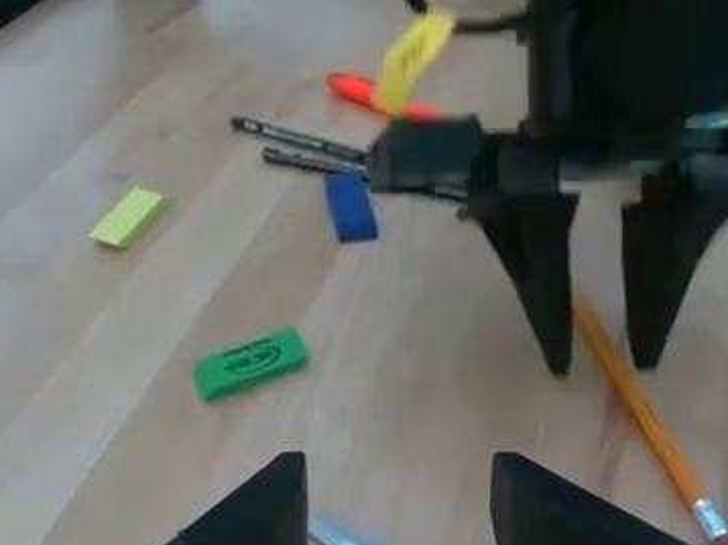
<question>If y counts upward from the bottom of the image, does max(y of the blue eraser located at (344, 184), y of the green eraser located at (263, 360)) equal the y of the blue eraser located at (344, 184)?</question>
<answer>Yes</answer>
<question>In a 180-degree rotated copy of this photo, is the gripper to the left of the green eraser located at (263, 360)?</question>
<answer>Yes</answer>
